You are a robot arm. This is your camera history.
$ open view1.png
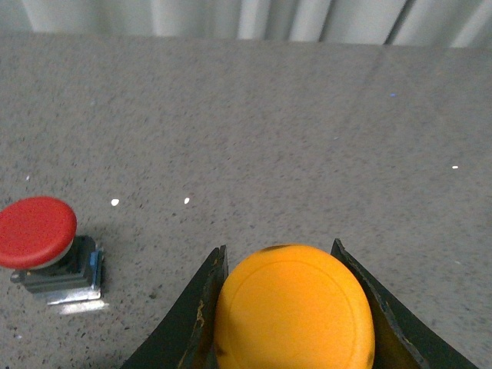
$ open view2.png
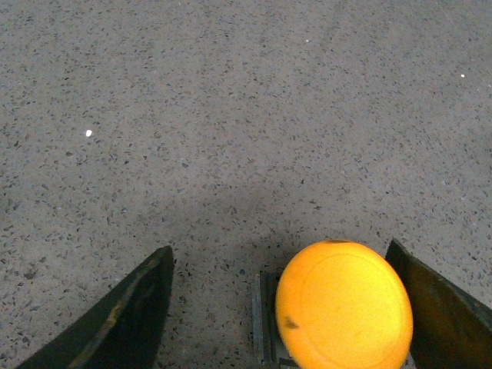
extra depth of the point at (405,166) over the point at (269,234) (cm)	4
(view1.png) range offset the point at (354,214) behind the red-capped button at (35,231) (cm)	13
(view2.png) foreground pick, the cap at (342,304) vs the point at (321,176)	cap at (342,304)
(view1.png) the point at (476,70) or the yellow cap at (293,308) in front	yellow cap at (293,308)
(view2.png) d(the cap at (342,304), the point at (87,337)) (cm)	6
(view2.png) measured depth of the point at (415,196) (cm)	19
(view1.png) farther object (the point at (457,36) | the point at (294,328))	point at (457,36)
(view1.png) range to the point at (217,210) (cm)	25
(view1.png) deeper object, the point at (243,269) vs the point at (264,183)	point at (264,183)
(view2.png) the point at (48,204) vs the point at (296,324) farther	point at (48,204)
